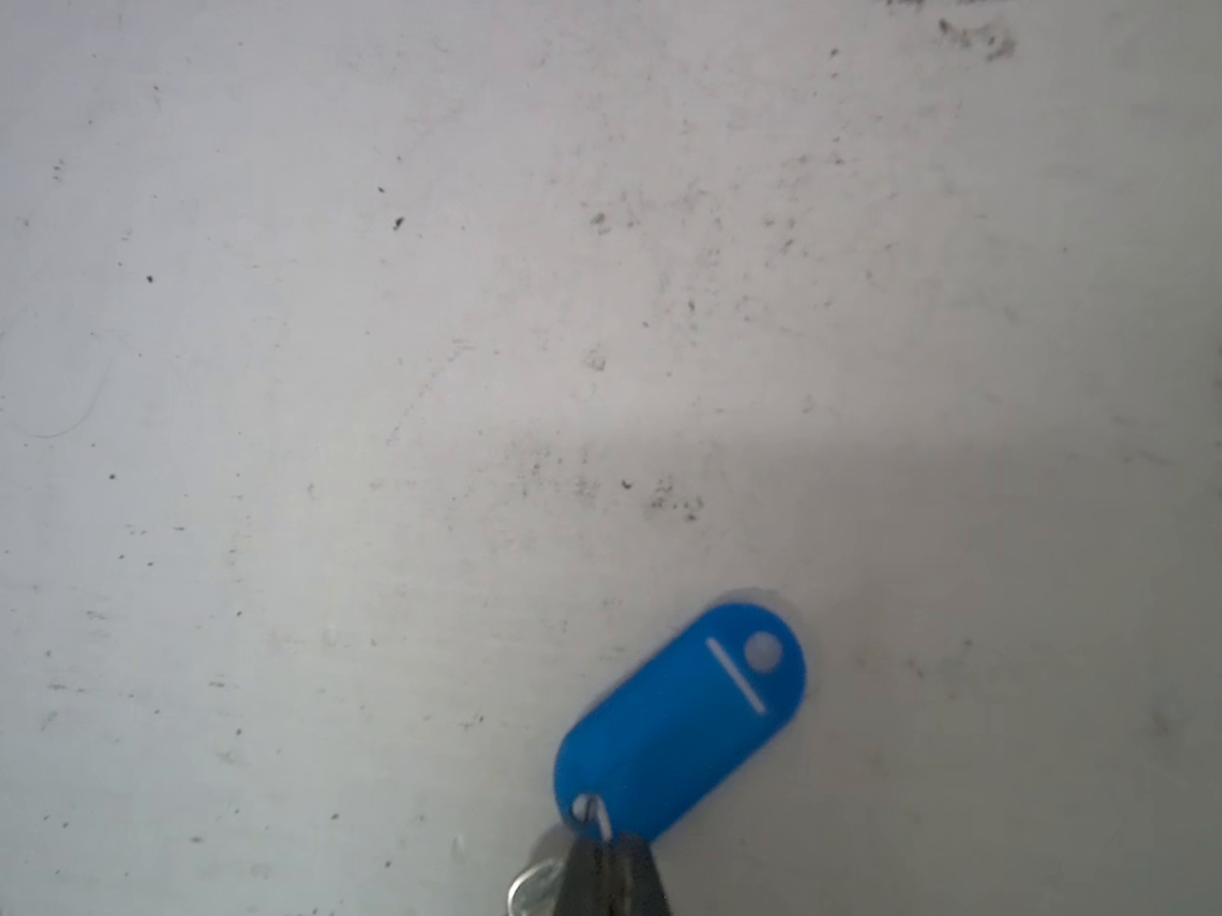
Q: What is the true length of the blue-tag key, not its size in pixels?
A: 2.0 inches
